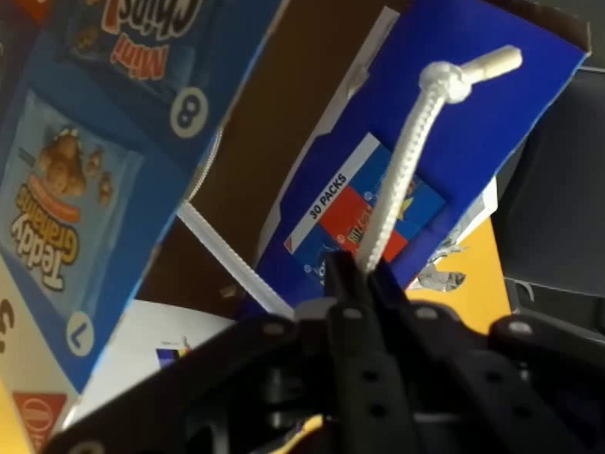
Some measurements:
[request] Range to the blue inner wall at (451,140) in m? Format: JSON
[reply] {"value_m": 0.268}
[request] Work out how far point (459,114) is from the box at (130,187). Report lengths in m. Format: JSON
[reply] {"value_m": 0.163}
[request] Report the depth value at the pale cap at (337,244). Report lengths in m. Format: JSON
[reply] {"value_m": null}
